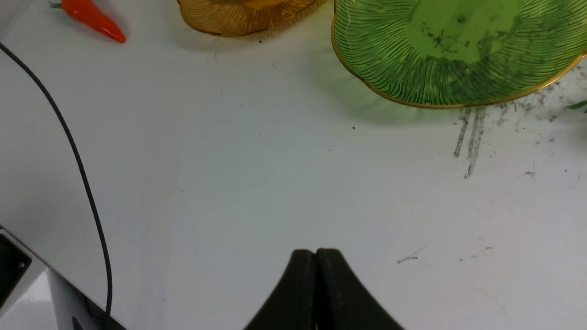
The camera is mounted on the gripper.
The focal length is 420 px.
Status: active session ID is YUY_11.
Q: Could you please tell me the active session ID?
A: YUY_11
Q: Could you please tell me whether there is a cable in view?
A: Yes, there is a cable in view.
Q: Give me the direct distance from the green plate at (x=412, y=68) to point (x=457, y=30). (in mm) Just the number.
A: 58
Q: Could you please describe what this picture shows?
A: A white surface with dark smudges holds a green ribbed glass dish with a gold rim, part of an amber dish and a red chili pepper, with a black cable at the left and a dark gripper at the bottom edge.
